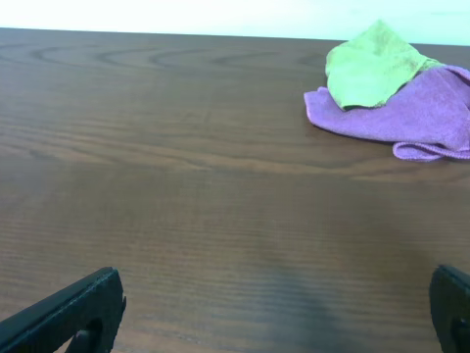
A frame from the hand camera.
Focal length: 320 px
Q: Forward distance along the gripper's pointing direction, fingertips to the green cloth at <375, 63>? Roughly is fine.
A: 37 cm.
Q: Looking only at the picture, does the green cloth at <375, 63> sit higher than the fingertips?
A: Yes.
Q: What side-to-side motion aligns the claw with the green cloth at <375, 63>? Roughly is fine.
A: Right 13 cm.
